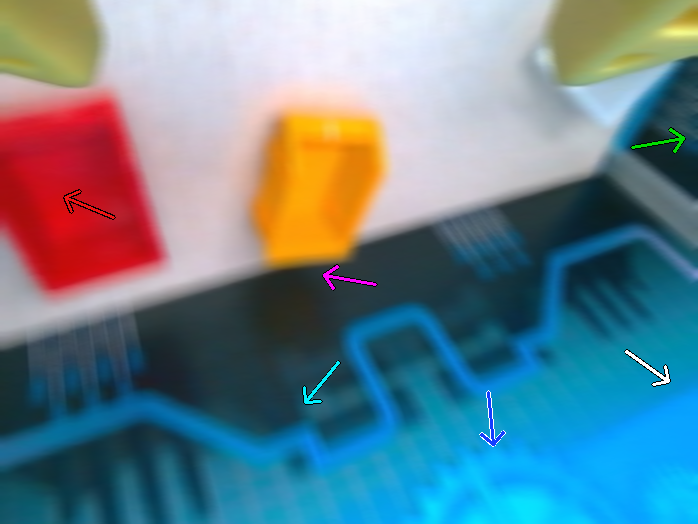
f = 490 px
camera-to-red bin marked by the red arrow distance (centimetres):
49.5
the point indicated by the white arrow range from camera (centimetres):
69.6
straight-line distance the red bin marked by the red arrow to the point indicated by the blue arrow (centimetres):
56.2
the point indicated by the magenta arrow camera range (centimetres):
73.3
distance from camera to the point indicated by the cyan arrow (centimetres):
60.9
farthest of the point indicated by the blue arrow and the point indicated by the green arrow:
point indicated by the green arrow
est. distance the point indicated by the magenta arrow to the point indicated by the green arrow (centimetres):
68.8
